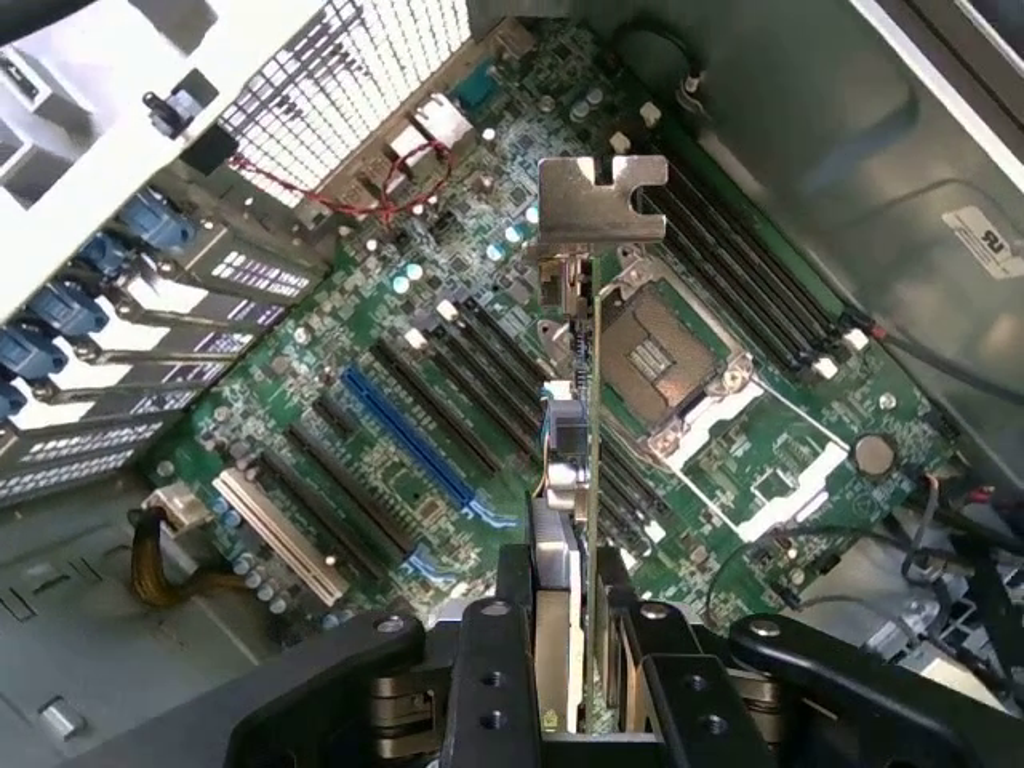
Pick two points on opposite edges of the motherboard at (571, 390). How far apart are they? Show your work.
Physical size: about 31.0 cm
Opposite edges: (311, 628), (763, 216)
Apparent size = sqrt((763 - 311)^2 + (628 - 216)^2) = 612 px
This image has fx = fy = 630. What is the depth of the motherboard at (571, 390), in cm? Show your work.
Depth = focal length * physical size / apparent size = 630 * 31.0 / 612 = 31.9 cm
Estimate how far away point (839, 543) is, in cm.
31.8
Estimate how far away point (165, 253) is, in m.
0.21
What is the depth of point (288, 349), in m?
0.32
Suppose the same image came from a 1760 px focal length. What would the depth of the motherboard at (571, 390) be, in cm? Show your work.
Depth = focal length * physical size / apparent size = 1760 * 31.0 / 612 = 89.2 cm
